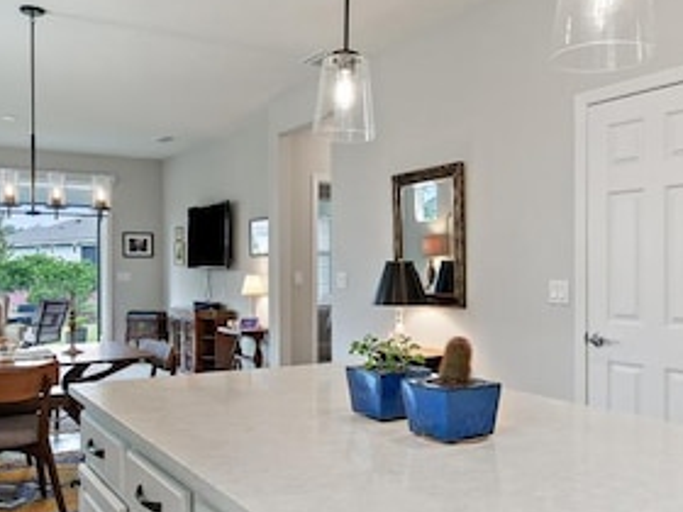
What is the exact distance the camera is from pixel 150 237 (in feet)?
32.3

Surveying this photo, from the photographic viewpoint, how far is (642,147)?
3.13 m

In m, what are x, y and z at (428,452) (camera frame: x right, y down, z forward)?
(0.18, 0.40, 1.49)

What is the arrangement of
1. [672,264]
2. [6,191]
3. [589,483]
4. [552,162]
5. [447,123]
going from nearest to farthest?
1. [589,483]
2. [672,264]
3. [552,162]
4. [447,123]
5. [6,191]

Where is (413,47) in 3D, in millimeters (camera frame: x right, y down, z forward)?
(451, -1291, 4571)

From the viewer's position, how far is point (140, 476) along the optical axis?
5.65ft

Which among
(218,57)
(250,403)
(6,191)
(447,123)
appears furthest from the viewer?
(6,191)

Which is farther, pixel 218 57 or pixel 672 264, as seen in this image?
pixel 218 57

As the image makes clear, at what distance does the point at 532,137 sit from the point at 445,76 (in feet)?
2.76

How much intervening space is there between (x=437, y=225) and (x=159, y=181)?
640cm

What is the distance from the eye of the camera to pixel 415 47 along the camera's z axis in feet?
14.9

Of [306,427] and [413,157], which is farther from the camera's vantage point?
[413,157]

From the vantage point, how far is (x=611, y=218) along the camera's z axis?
327cm

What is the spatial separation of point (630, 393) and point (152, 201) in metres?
7.79

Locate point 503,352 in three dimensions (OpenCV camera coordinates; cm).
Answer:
(86, 51, 389)

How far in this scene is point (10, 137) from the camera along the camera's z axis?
825cm

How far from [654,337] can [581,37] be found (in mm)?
1930

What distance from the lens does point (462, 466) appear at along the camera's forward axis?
4.54 ft

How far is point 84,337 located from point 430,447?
8820 mm

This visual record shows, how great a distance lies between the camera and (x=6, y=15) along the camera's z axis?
4256mm

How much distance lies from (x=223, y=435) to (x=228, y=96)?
4962mm

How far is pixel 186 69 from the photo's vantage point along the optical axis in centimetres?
542

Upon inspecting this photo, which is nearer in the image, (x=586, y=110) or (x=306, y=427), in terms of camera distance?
(x=306, y=427)
